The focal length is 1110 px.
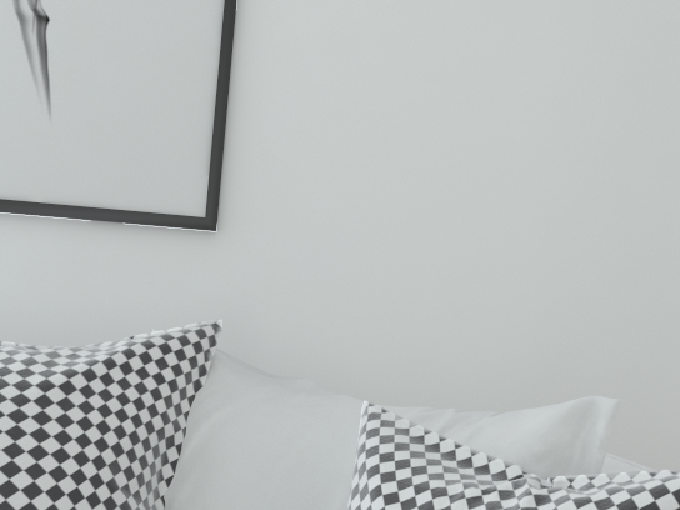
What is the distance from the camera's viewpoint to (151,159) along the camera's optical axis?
1751 mm

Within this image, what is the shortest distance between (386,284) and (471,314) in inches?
5.8

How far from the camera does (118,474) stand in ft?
4.03

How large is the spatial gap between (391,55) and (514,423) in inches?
31.0

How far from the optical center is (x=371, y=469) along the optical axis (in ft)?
3.56

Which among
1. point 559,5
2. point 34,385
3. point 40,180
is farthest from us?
point 559,5

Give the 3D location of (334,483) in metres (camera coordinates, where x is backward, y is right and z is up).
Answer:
(-1.26, -0.01, -0.26)

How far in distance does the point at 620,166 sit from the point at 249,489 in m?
0.91

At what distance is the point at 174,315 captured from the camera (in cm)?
175

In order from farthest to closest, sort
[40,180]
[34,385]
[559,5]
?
[559,5]
[40,180]
[34,385]

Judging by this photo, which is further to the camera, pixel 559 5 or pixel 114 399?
pixel 559 5

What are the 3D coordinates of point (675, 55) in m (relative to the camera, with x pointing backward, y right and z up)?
(-1.86, 0.57, 0.34)

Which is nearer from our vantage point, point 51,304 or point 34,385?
point 34,385

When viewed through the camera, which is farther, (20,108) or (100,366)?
(20,108)

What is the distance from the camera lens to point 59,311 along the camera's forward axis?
1735 millimetres

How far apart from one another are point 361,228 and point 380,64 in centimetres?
27

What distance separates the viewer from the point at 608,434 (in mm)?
1173

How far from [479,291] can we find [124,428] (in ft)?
2.40

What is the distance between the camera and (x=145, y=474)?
1261mm

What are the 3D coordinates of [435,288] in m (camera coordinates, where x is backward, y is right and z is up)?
(-1.80, 0.16, -0.05)

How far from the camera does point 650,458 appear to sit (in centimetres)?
182

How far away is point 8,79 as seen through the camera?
1.73 m

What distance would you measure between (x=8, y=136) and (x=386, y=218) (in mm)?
598
